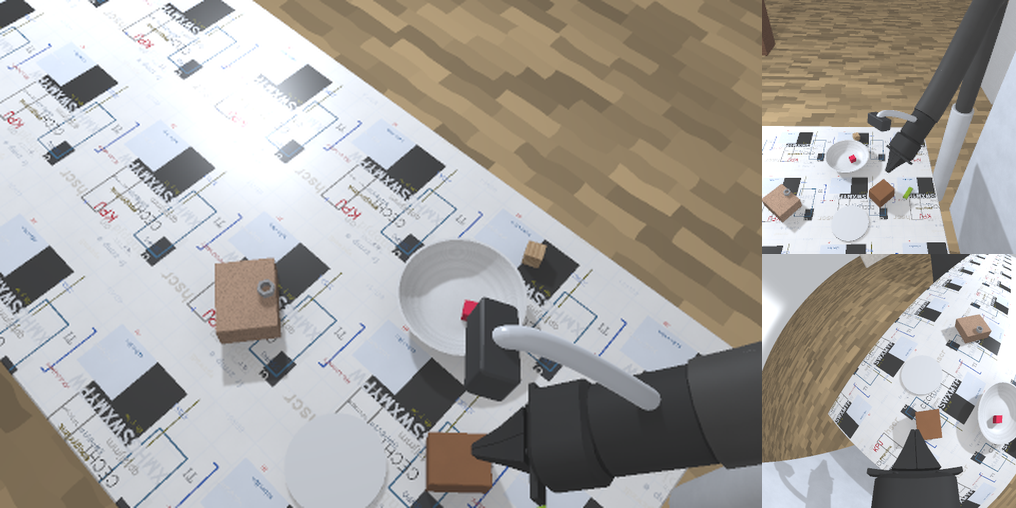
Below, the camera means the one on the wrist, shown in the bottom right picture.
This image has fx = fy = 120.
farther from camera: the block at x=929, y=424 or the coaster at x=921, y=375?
coaster
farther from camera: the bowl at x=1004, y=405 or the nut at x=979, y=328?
nut
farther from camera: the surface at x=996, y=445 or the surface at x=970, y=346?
surface at x=970, y=346
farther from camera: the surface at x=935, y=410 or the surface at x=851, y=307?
surface at x=851, y=307
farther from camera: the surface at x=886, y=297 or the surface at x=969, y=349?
surface at x=886, y=297
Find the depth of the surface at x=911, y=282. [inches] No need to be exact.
51
